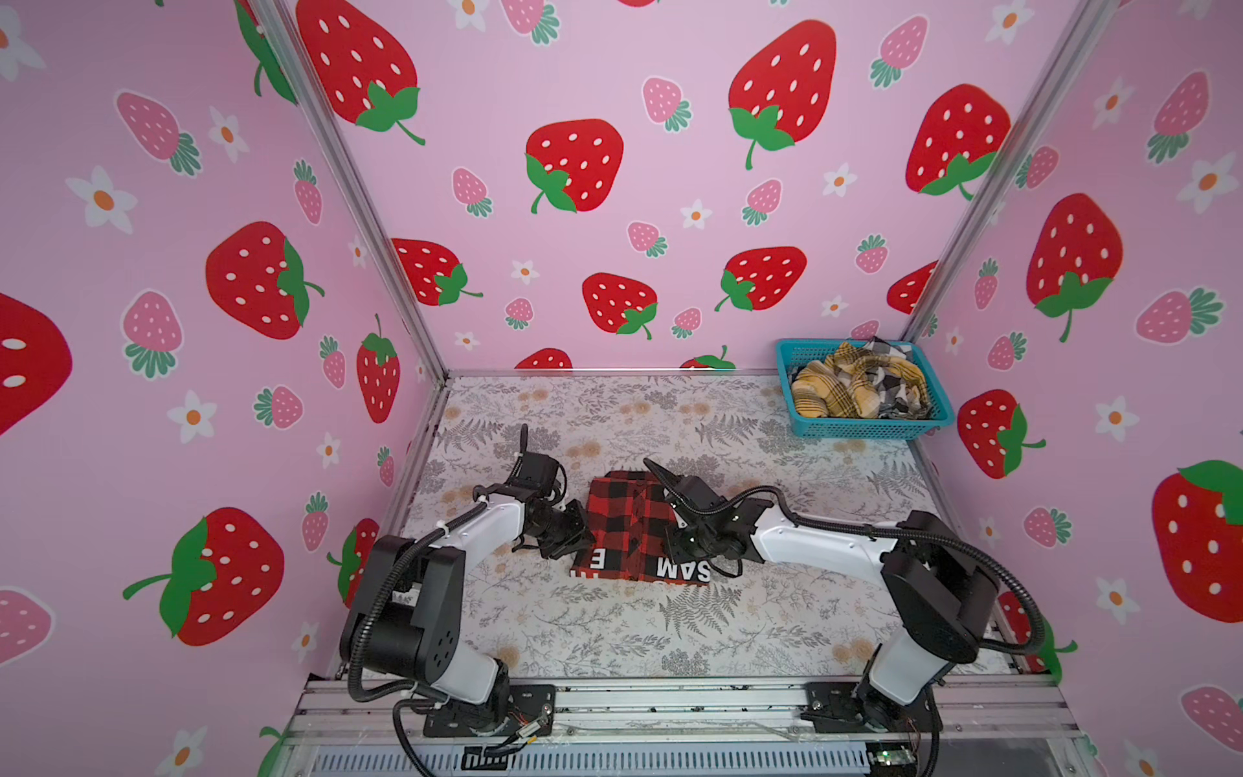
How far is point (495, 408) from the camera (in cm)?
115.8
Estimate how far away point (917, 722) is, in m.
0.74
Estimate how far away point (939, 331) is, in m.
1.10
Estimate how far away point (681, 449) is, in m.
1.08
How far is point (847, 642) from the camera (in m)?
0.82
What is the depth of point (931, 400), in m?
1.07
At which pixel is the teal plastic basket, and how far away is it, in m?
(835, 390), 1.058 m
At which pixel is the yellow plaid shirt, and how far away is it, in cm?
(841, 386), 105.9 cm
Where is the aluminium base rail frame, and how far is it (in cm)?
(324, 728), 74.4 cm
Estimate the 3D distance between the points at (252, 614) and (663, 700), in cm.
62.7
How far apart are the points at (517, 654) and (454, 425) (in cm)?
55.3
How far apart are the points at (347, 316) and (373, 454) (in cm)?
33.0
